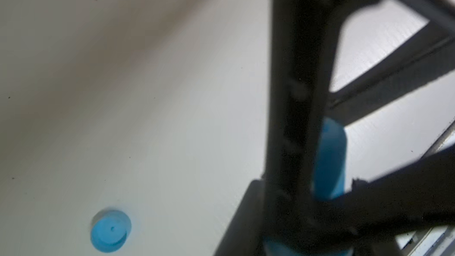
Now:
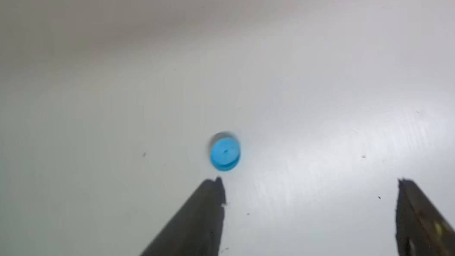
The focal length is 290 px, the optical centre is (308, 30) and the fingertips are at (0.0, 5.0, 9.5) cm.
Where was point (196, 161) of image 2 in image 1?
[86, 251]
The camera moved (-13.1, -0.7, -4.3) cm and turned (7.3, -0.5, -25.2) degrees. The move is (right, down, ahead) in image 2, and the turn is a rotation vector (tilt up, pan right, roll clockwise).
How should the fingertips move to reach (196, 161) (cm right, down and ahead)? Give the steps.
Same point in image 1: (86, 251)
Lens distortion: small
With the camera's turn undone = (86, 251) rotated by (-7.3, 0.5, 25.2) degrees = (-16, 181)
Disparity in x = -16 - 196 = -212 px
Pixels from centre = -16 - 308 = -324 px
Depth = (focal length * move right - pixels from centre * move ahead) / disparity = (290 * (-13.1) - (-324) * (-4.3)) / (-212) = (-3799 - 1393.2) / (-212) = -5192.2 / (-212) = 24.5 cm
Right of the camera ~ -9.5 cm
Down from the camera ~ 10.4 cm
From the fingertips = (right, down, depth) - fingertips = (-9.5, 10.4, 24.5) - (0.0, 5.0, 9.5) = (-9.5, 5.4, 15.0) cm
Would closing now pinch that exact spot? no
